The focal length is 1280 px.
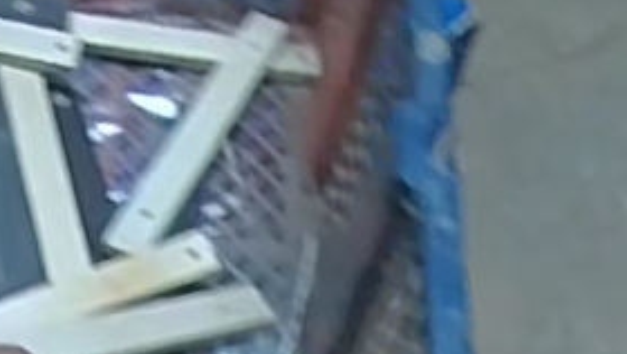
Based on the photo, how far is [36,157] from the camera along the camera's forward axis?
23.76 inches

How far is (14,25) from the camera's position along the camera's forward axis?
0.63 meters

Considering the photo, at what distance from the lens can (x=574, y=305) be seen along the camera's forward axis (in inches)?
38.75

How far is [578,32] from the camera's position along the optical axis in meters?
1.17

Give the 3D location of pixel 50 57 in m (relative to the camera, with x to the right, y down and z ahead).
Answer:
(-0.130, -0.059, 0.622)

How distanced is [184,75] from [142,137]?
0.153 feet

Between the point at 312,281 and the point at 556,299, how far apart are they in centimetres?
44.2

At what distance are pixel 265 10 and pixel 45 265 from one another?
0.19m

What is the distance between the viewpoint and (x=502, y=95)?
110.9 cm

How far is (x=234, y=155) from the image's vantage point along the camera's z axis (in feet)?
2.11

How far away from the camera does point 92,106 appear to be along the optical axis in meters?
0.65

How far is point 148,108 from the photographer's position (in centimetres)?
65.5

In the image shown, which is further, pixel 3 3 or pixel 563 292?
pixel 563 292

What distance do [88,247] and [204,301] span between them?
6.0cm

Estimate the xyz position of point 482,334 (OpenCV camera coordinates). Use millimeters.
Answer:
(123, 115, 953)

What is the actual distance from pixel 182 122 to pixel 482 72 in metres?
0.54

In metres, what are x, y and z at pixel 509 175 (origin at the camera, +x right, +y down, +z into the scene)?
(0.158, -0.001, 1.054)

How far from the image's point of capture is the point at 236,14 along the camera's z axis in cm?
68.2

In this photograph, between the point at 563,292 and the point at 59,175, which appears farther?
the point at 563,292

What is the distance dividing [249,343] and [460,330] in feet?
0.59
